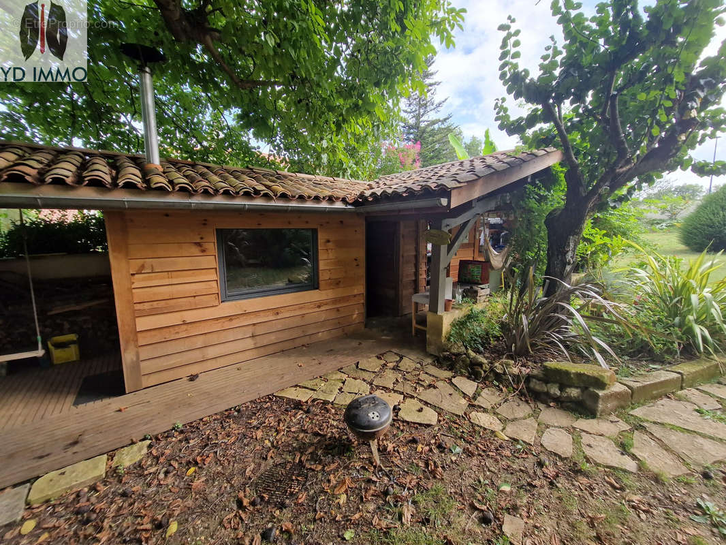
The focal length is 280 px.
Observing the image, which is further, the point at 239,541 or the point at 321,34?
the point at 321,34

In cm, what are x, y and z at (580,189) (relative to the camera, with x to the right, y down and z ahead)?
(305, -116, 395)

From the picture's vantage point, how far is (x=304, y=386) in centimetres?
338

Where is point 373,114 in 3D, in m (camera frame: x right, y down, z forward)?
(0.17, -2.53, 4.51)

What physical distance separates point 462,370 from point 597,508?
1.83 meters

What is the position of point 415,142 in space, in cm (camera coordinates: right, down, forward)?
(358, -881, 1916)

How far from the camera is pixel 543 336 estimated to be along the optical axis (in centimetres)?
358

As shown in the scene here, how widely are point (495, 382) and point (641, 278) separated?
272 centimetres

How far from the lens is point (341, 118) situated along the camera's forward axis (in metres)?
4.39

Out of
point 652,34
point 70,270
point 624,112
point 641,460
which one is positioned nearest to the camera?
point 641,460

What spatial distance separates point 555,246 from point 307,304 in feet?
12.7

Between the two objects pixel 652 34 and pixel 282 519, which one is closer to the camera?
pixel 282 519

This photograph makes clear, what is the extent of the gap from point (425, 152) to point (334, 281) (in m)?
17.7

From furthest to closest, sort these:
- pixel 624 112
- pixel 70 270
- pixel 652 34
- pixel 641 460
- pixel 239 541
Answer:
pixel 70 270 → pixel 624 112 → pixel 652 34 → pixel 641 460 → pixel 239 541

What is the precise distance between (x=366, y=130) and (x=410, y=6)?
2.06 meters

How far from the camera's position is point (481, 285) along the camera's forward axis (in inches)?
225

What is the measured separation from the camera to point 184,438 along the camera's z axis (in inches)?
102

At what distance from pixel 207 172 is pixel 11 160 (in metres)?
1.67

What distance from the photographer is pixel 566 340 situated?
351 cm

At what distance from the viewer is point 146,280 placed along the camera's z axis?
10.7 feet

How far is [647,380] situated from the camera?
9.45 ft

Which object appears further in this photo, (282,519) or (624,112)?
(624,112)

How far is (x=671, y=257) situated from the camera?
4.33 metres
